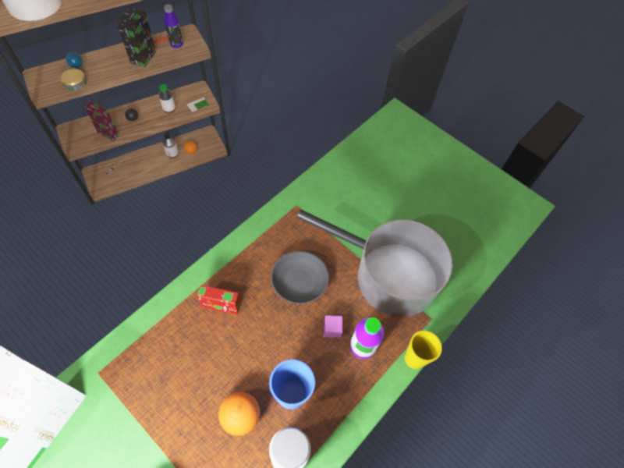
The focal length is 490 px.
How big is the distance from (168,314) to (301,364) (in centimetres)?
35.0

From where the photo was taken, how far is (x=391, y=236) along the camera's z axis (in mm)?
1195

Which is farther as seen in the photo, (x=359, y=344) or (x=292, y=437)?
(x=359, y=344)

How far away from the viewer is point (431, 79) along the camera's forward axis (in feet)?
7.889

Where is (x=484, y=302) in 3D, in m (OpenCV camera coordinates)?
(0.763, 0.301, 2.146)

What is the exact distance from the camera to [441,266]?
1.146 meters

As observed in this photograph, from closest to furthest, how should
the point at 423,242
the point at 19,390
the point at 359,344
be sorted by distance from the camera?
the point at 19,390 → the point at 359,344 → the point at 423,242

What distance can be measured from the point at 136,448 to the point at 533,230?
1075mm

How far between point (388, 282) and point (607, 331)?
1467 mm

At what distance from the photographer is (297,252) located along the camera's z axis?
3.865 ft

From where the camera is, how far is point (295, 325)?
1.118 metres

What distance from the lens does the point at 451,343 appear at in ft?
6.714

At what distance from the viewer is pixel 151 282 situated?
2.117 m

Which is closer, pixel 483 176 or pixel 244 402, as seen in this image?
pixel 244 402

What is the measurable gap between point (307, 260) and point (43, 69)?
140.5 cm

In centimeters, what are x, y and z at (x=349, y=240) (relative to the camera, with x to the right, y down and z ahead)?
(8.6, 1.5, 110.2)

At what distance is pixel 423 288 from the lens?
1.174 metres
